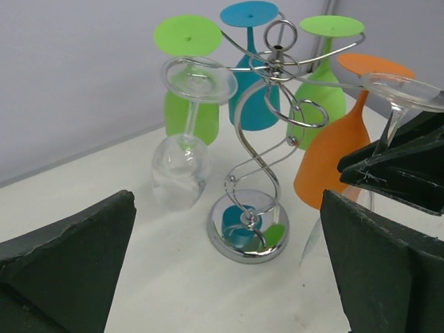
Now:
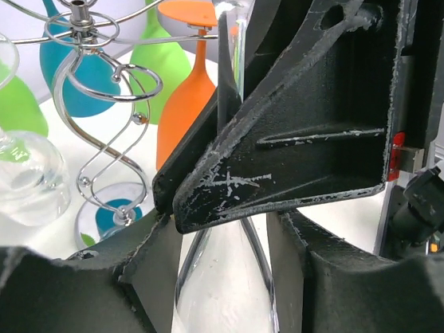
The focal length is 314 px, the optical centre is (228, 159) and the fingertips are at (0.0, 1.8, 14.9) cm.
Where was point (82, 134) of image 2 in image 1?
[244, 142]
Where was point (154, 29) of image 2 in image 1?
[323, 72]
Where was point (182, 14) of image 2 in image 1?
[356, 67]
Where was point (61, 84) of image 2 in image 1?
[244, 102]
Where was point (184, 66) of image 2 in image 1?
[340, 107]
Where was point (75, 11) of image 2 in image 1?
[274, 53]
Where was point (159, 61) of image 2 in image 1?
[320, 99]
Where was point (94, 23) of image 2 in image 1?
[284, 62]
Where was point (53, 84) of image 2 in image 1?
[238, 101]
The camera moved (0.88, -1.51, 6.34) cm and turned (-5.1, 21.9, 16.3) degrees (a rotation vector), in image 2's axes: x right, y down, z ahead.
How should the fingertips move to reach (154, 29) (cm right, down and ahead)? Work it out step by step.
Match in image 1: (323, 72)
Lens distortion: small, but there's too little parallax to triangulate reliably
Depth by eye: about 34.5 cm
Right of the camera: about -8.2 cm
Down from the camera: about -14.5 cm
From the fingertips = (right, down, depth) - fingertips = (-8.2, -14.5, 34.5) - (0.0, 1.8, 14.9) = (-8.2, -16.3, 19.6) cm
Between the fingers? no
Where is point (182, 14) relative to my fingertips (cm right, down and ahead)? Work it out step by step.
Match in image 1: (356, 67)
Lens distortion: small
With the camera's turn undone = (356, 67) rotated by (5.1, -21.9, -16.3) degrees = (200, 27)
Parallax in x = 200 - 182 = 18 px
Pixels from centre = 200 - 228 = -28 px
Depth = (focal length * move right - pixels from centre * move ahead) / parallax = (314 * 0.88 - (-28) * 6.34) / 18 = (276.32 - (-177.52)) / 18 = 453.84 / 18 = 25.2 cm
Right of the camera = (x - centre x) * depth / focal length = (182 - 228) * 25.2 / 314 = -3.7 cm
Down from the camera = (y - centre y) * depth / focal length = (14 - 159) * 25.2 / 314 = -11.6 cm
From the fingertips = (right, down, depth) - fingertips = (-3.7, -11.6, 25.2) - (0.0, 1.8, 14.9) = (-3.7, -13.4, 10.3) cm
Between the fingers? no
